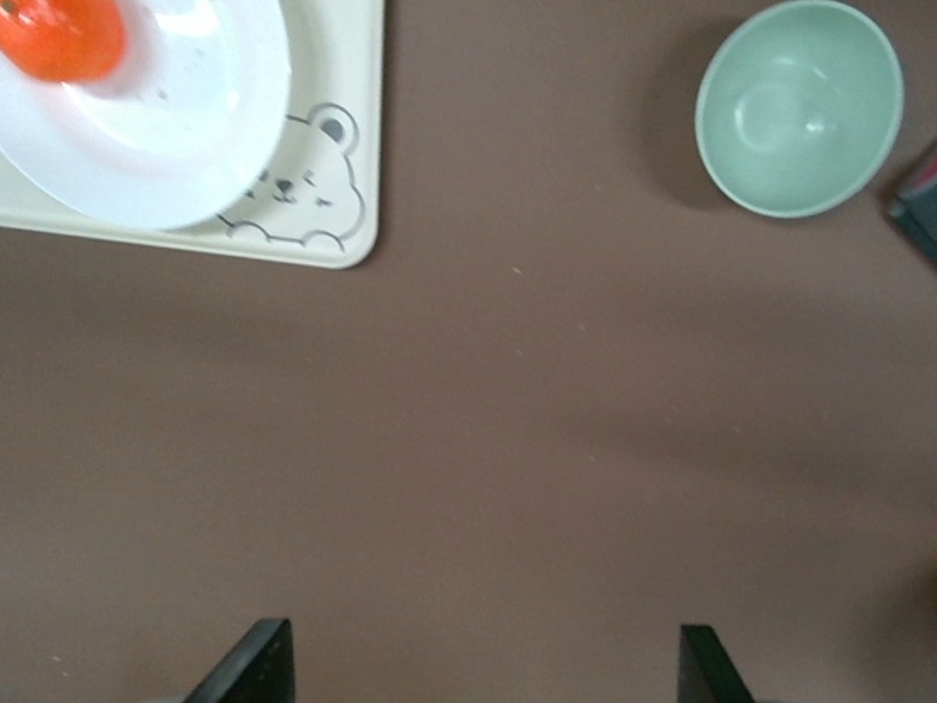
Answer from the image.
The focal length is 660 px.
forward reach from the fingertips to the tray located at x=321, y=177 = 33.0 centimeters
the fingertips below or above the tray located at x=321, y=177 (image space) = Below
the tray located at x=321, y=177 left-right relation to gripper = Left
